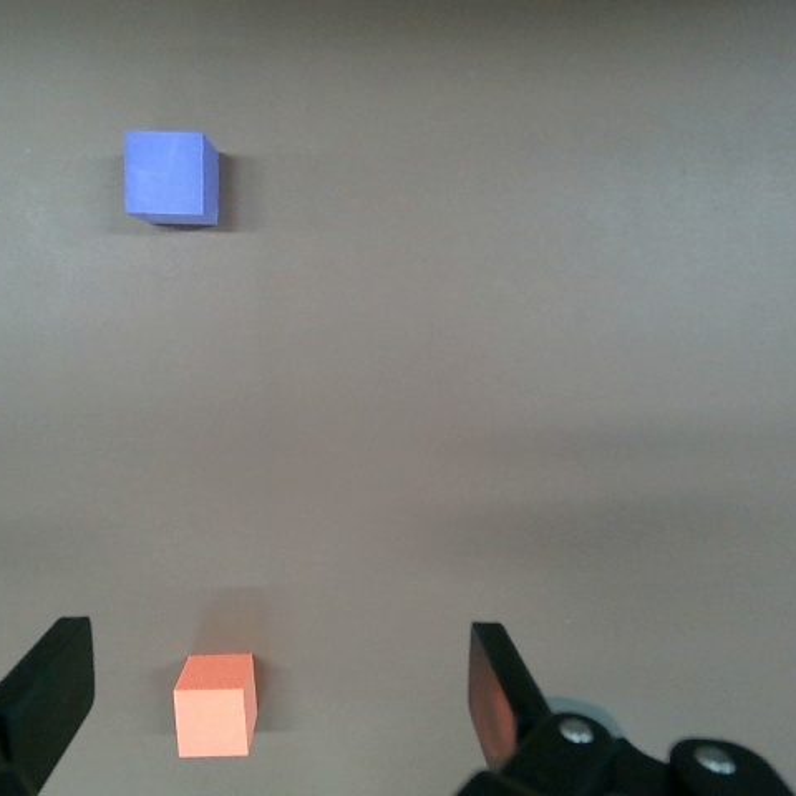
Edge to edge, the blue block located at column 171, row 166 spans 0.07 meters.
